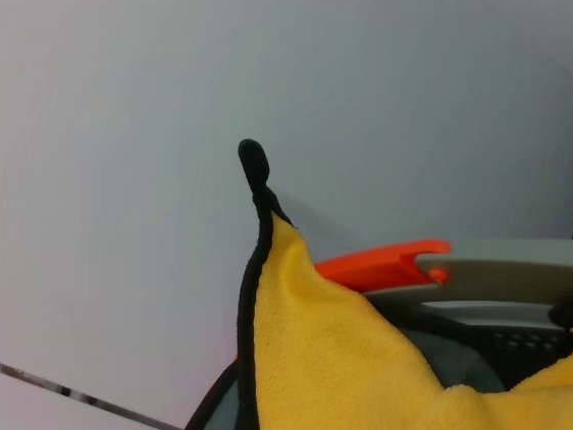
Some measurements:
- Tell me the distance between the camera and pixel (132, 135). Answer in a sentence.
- I'd estimate 341 mm.
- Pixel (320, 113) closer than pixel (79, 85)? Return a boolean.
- False
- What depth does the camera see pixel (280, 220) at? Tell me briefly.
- Roughly 331 mm.
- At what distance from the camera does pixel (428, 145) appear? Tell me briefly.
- 440 mm from the camera.
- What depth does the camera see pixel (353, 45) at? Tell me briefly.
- 413 mm, roughly.
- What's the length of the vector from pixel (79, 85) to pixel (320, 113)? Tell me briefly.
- Somewhere around 150 mm.
